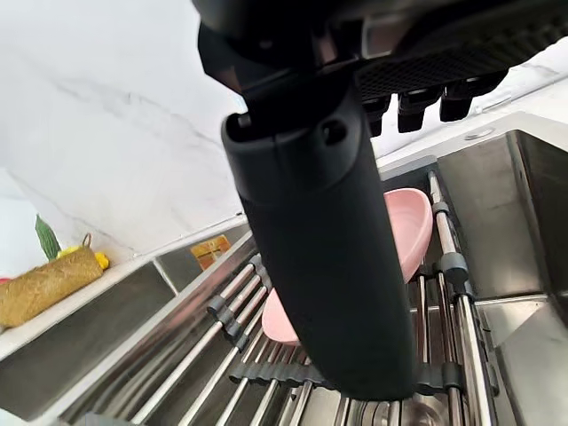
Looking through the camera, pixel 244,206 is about five centimetres away.
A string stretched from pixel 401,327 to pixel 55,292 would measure sixty-nine centimetres.
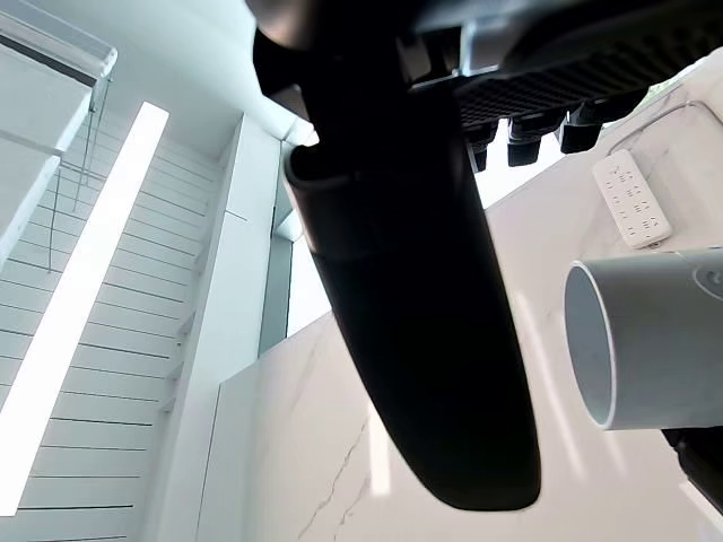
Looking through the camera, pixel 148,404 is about one hundred sixty centimetres away.
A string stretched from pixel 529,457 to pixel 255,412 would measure one hundred thirty-seven centimetres.
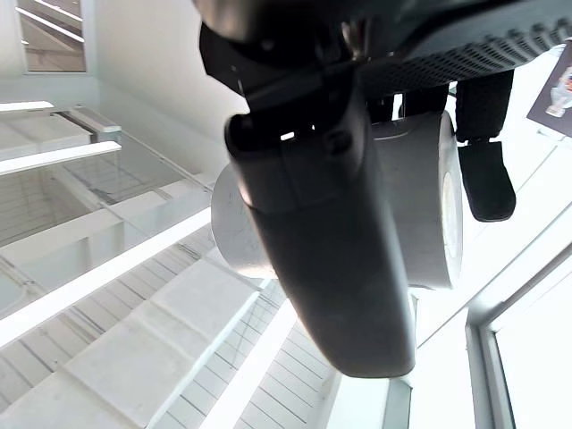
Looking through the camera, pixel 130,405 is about one hundred thirty-six centimetres away.
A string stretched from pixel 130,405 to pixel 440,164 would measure one hundred eighty-two centimetres.
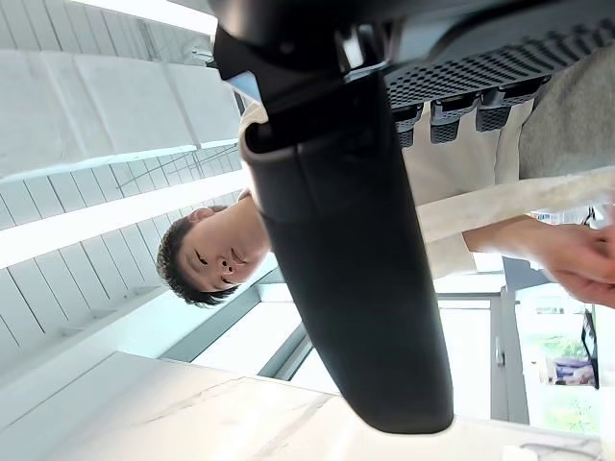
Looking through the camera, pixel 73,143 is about one hundred forty-one centimetres away.
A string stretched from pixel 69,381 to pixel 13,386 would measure twenty-three centimetres.
